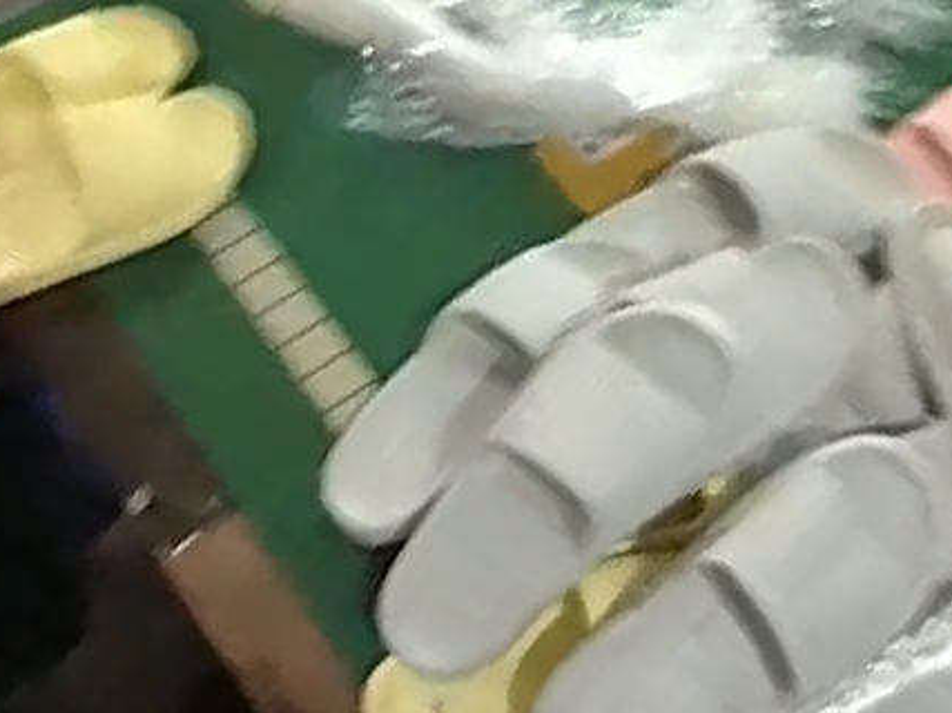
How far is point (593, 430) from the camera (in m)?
0.740
